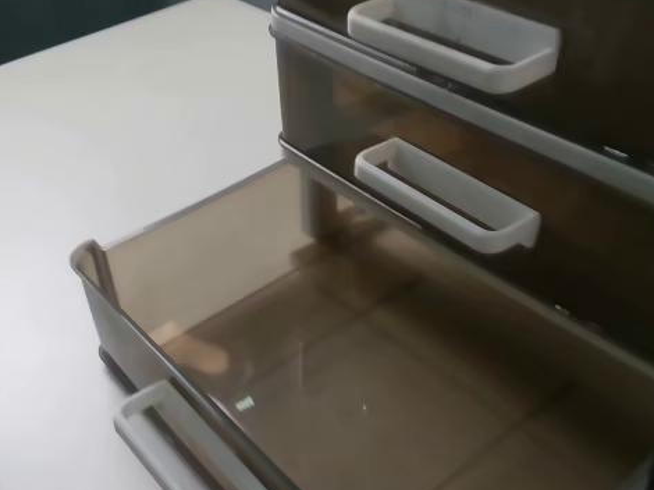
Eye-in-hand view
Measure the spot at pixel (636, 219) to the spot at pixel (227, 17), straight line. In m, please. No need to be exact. ~0.71 metres
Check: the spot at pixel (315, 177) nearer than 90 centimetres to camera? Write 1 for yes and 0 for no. 1
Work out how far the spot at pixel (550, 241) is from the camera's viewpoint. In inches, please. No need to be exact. ~16 inches
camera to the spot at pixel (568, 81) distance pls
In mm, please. ~371 millimetres
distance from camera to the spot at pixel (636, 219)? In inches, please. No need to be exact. ~15 inches
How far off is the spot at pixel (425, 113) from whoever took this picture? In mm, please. ~443 millimetres
